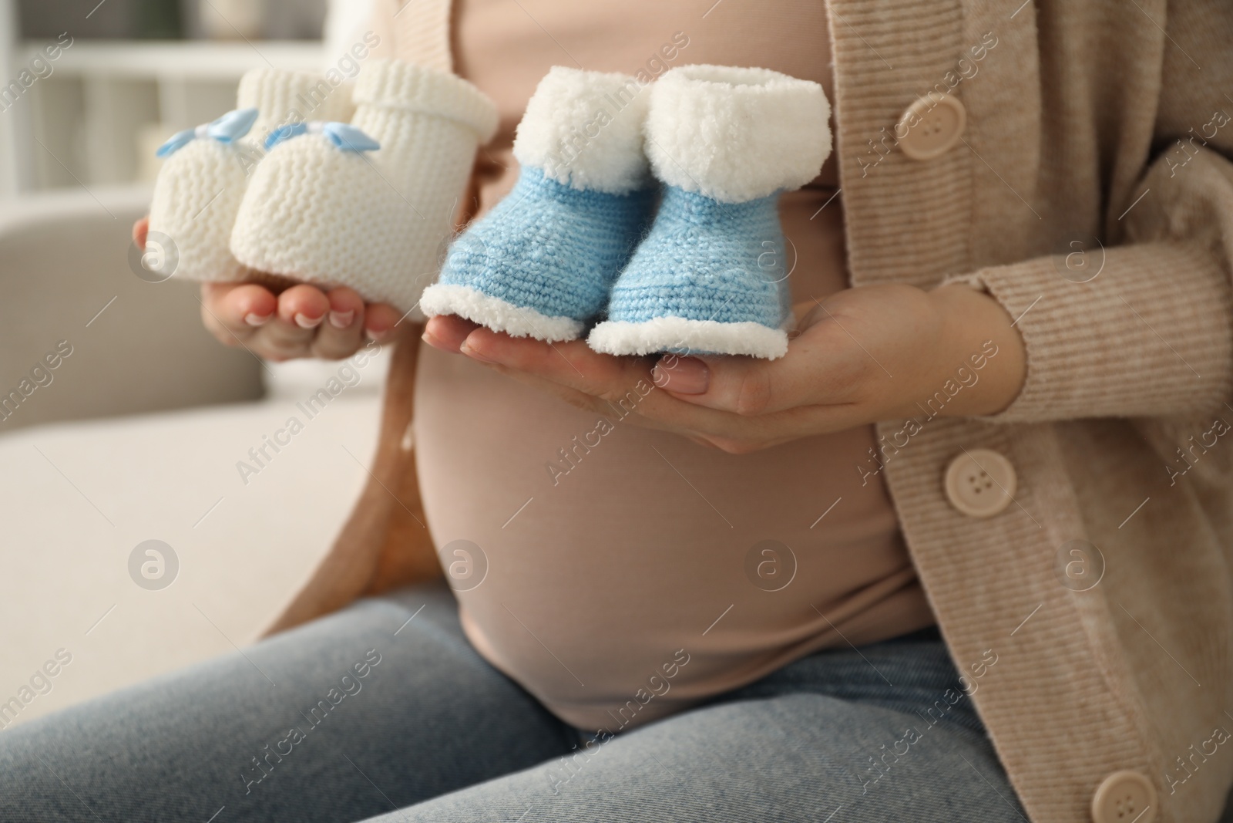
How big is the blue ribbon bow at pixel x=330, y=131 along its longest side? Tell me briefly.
Around 3.7cm long.
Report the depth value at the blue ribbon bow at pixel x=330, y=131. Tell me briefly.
I'd say 42.2cm.
